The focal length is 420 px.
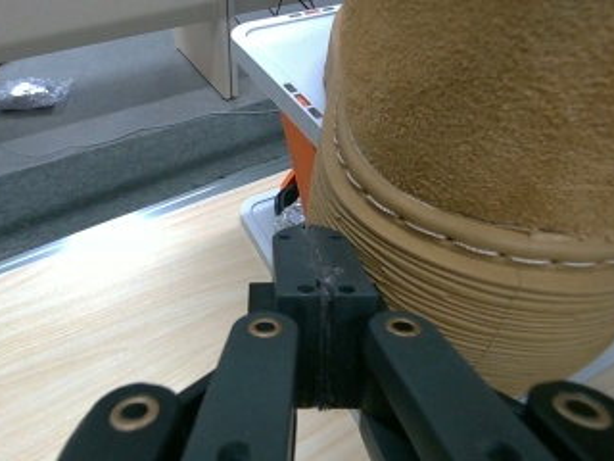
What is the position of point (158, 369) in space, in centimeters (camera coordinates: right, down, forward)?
(-10.5, 9.8, 28.5)

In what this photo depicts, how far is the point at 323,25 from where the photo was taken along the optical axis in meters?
0.28

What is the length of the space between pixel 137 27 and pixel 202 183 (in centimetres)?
55.3

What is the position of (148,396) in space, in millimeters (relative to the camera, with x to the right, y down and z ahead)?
(-22, 23, 57)

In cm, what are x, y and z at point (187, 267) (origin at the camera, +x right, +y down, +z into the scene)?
(-10.2, 3.2, 34.5)

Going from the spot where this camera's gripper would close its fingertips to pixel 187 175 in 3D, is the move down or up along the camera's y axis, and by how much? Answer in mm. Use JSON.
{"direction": "up", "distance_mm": 190}

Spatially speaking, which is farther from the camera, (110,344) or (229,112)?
(229,112)

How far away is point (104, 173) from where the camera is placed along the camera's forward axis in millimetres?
1341

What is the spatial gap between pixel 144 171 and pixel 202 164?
0.19m

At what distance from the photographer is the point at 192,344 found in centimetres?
30.0

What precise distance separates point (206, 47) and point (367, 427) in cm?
181.6

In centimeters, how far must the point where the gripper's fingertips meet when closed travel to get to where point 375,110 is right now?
4.5

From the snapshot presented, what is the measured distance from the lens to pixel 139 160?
139.7cm

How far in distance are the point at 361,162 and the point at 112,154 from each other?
1484 millimetres

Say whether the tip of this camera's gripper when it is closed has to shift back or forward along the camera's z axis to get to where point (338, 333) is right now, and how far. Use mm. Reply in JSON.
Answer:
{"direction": "back", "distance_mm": 32}

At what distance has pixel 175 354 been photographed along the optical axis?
29.4cm

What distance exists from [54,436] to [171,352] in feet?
0.29

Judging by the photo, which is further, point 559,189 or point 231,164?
point 231,164

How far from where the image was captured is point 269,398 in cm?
5.5

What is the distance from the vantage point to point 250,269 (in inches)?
13.72

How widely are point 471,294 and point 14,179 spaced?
1563mm

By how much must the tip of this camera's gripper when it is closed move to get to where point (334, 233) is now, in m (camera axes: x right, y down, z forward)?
(0.007, -0.007, 0.004)

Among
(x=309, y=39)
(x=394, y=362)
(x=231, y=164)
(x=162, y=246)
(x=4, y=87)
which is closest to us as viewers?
(x=394, y=362)

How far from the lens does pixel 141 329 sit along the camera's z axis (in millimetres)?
304

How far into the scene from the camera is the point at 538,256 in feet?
0.36

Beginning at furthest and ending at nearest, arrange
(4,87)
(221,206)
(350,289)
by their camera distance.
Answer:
1. (4,87)
2. (221,206)
3. (350,289)

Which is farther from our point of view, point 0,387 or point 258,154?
point 258,154
